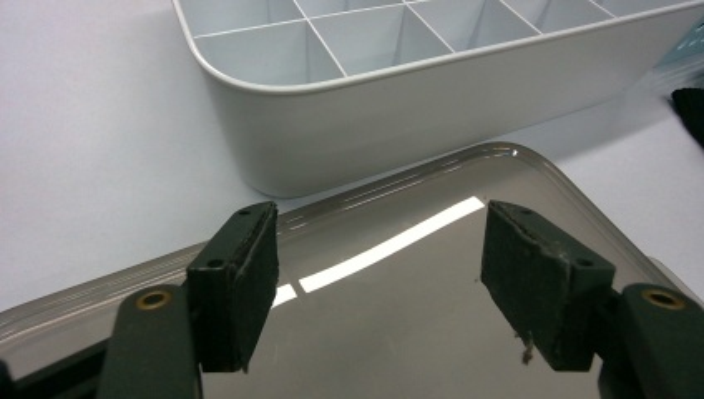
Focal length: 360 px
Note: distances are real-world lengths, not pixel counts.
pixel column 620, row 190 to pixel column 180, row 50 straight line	0.31 metres
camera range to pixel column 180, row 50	0.26 metres
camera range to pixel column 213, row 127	0.22 metres
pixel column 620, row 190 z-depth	0.22 metres
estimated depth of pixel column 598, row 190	0.22 metres
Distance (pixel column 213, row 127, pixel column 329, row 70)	0.08 metres
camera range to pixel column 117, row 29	0.27 metres
